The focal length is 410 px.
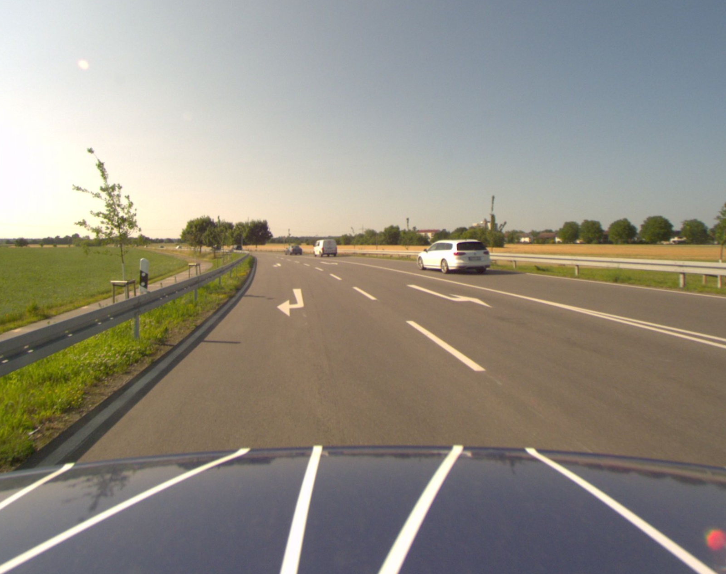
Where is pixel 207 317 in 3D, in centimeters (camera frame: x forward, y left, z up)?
(923, 359, -69)

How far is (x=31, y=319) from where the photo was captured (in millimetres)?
19148

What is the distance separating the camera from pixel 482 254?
16318mm

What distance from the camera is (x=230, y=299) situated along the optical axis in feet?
38.6

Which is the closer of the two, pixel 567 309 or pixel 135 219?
pixel 567 309

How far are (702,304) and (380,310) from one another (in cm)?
728

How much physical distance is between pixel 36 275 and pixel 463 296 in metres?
46.3

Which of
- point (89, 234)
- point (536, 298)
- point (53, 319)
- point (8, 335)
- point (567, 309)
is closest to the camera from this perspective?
point (567, 309)

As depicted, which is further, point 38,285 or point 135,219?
point 38,285

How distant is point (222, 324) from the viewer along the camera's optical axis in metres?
8.46

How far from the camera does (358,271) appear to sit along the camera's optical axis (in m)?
21.8

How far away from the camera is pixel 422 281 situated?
16212mm

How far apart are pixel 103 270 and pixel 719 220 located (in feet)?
180

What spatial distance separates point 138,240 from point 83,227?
1701 mm

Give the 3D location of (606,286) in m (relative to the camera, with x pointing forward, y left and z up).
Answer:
(14.14, -7.54, 0.11)

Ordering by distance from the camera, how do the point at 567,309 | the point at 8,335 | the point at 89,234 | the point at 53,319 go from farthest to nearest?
the point at 53,319 → the point at 8,335 → the point at 89,234 → the point at 567,309

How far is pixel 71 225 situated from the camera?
12201mm

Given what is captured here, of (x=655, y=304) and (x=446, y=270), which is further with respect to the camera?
(x=446, y=270)

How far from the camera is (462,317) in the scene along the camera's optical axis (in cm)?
900

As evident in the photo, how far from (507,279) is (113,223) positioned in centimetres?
1412

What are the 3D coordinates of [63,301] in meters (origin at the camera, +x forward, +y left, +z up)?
(23.68, 18.43, -0.96)

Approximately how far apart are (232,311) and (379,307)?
3.61 metres

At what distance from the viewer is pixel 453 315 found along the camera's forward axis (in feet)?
30.1
